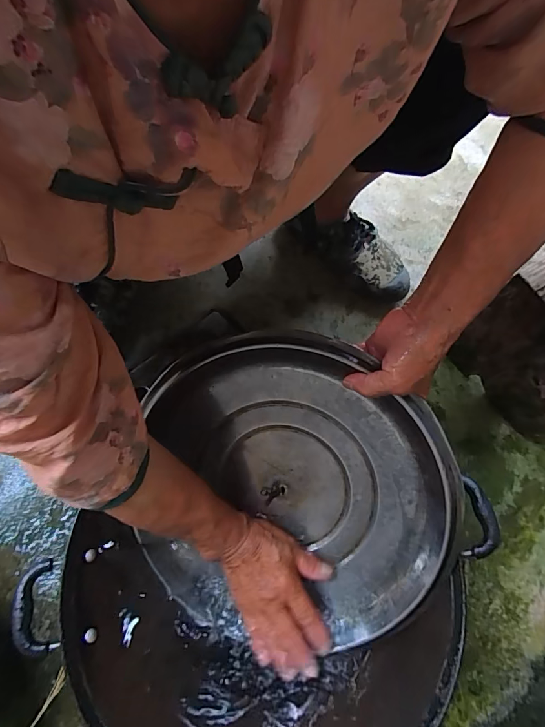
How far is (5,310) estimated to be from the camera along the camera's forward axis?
201 mm

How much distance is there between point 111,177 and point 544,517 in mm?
628

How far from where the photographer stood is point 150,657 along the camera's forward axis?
38.8 cm

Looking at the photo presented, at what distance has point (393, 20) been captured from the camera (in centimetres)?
20.1

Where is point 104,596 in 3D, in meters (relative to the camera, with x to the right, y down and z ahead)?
(-0.176, 0.245, 0.393)

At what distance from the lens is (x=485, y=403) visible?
0.576 meters

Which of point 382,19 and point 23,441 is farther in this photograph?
point 23,441

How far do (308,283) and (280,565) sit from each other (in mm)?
434

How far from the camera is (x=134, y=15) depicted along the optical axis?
0.153 m

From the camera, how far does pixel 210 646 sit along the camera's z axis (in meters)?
0.410

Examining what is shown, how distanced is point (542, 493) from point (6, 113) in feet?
2.200

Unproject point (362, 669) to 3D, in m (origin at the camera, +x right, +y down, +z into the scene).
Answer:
(0.094, 0.319, 0.390)

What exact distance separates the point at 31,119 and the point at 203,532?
335 millimetres

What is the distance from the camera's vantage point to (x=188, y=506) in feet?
1.129

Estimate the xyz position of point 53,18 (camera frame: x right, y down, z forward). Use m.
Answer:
(-0.084, -0.132, 0.143)

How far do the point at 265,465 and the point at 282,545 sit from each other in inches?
3.38

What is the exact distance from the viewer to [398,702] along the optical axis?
35.2 centimetres

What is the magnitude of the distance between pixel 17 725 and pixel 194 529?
305mm

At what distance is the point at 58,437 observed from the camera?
0.248 metres

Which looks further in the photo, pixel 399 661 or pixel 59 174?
pixel 399 661

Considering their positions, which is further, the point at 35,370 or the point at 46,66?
the point at 35,370

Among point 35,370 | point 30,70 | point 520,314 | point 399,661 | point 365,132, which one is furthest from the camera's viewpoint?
point 520,314

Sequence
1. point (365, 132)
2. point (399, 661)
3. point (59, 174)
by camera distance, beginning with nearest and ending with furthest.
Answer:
point (59, 174)
point (365, 132)
point (399, 661)
